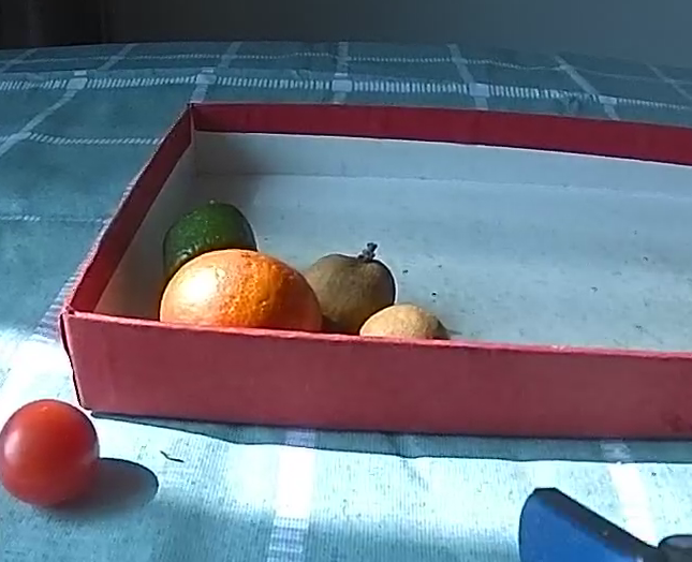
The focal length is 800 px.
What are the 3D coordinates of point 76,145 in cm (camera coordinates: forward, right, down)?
(41.3, -14.5, -7.5)

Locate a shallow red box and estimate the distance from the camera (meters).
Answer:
(534,383), 0.204 meters

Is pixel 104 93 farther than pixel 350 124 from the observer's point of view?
Yes

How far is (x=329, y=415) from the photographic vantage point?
0.703 feet

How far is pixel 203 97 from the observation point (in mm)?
488

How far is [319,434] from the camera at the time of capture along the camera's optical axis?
21.7 centimetres

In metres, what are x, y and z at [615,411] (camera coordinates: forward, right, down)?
(0.209, 0.074, 0.035)

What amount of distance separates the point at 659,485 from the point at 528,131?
206mm

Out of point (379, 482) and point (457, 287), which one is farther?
point (457, 287)

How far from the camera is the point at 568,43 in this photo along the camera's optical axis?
3.722ft

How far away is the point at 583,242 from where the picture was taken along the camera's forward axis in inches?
12.71

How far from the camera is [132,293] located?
0.26 metres

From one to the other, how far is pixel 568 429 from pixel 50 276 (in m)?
0.19

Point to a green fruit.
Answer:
[208, 231]

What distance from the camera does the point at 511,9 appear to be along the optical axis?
113.4 cm

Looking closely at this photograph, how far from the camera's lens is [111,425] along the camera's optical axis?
0.22 metres

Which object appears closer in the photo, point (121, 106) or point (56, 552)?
point (56, 552)

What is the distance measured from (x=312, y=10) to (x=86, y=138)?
866 mm

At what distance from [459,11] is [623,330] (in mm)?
986

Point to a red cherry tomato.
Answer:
[47, 450]
